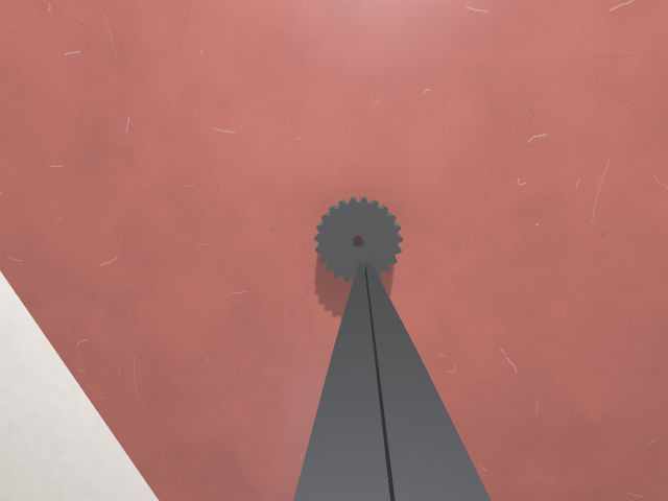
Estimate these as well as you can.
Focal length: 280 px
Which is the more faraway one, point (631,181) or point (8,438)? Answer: point (8,438)
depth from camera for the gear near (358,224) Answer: 17.3 cm
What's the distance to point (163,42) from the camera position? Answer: 18.1 cm
